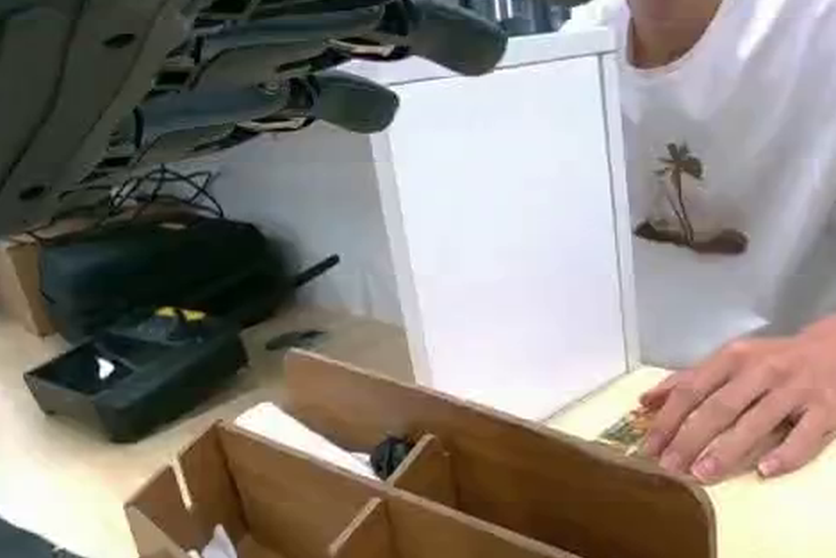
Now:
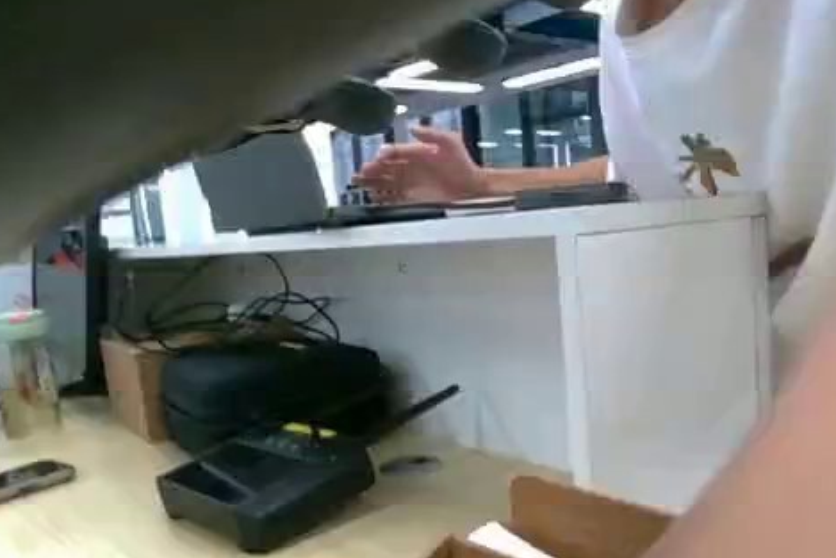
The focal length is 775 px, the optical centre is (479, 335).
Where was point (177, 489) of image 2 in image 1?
[42, 385]
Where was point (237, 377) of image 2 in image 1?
[105, 265]
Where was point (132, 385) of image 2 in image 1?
[12, 281]
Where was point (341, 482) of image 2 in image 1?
[205, 365]
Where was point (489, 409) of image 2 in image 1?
[373, 277]
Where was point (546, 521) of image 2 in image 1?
[321, 400]
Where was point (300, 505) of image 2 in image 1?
[165, 390]
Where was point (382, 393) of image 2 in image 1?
[264, 268]
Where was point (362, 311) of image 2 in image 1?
[245, 183]
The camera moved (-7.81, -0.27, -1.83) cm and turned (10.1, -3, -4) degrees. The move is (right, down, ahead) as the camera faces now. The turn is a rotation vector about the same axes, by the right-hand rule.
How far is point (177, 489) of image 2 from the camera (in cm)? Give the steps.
Match in image 1: (42, 385)
Lens distortion: small
With the camera's turn undone = (42, 385) rotated by (-10.1, 3, 4) degrees = (77, 492)
Disparity in x = 77 − 177 = -100 px
Pixels from centre = 77 − 479 = -402 px
Depth = (focal length × move right − pixels from centre × move ahead) / disparity = (775 × (-7.81) − (-402) × (-1.83)) / (-100) = (-6052.75 − 735.66) / (-100) = -6788.41 / (-100) = 67.9 cm
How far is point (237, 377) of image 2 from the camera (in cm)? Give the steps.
Match in image 1: (105, 265)
Lens distortion: small
With the camera's turn undone = (105, 265) rotated by (-10.1, 3, 4) degrees = (156, 378)
Disparity in x = 156 − 237 = -81 px
Pixels from centre = 156 − 479 = -323 px
Depth = (focal length × move right − pixels from centre × move ahead) / disparity = (775 × (-7.81) − (-323) × (-1.83)) / (-81) = (-6052.75 − 591.09) / (-81) = -6643.84 / (-81) = 82.0 cm
